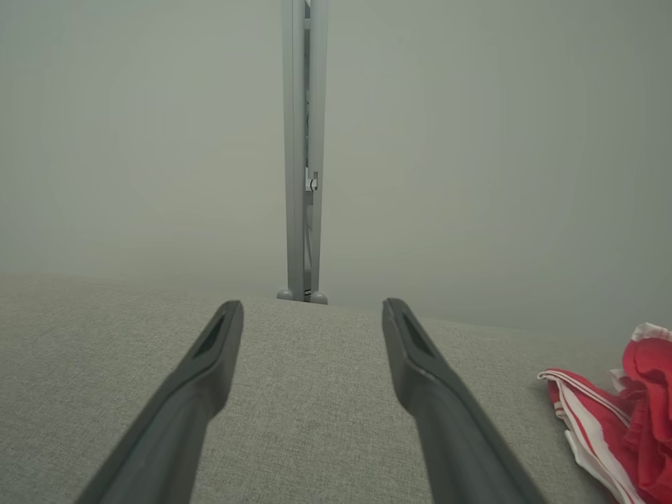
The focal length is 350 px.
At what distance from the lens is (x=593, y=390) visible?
0.281 m

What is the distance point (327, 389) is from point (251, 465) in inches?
3.54

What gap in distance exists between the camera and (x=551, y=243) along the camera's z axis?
0.630 metres

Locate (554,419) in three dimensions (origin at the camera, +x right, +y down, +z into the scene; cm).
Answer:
(16.6, 12.7, 26.2)

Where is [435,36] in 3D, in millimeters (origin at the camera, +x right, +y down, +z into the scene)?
(156, -338, 582)

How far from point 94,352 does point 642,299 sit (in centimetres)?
83.4

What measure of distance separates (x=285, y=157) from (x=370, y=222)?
20.6 cm

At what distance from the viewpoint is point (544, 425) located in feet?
0.841

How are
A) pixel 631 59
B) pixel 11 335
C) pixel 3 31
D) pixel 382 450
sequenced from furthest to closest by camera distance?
1. pixel 3 31
2. pixel 631 59
3. pixel 11 335
4. pixel 382 450

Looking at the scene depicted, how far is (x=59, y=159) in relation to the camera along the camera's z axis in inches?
29.68

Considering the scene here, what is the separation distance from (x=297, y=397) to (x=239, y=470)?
2.92 inches

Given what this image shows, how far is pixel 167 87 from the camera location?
0.674m

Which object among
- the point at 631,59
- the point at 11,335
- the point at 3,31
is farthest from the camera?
the point at 3,31

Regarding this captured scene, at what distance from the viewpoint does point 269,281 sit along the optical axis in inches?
29.67

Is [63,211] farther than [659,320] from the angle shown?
Yes

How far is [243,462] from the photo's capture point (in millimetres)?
214

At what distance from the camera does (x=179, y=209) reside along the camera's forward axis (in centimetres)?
74.1

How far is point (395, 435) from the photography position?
24.1cm

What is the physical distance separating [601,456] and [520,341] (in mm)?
156

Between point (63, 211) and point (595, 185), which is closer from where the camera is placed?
point (595, 185)

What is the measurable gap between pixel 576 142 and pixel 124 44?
824mm

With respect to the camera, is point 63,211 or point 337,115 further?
point 63,211

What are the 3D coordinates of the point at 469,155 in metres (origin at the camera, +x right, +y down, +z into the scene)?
(0.225, -0.162, 0.621)
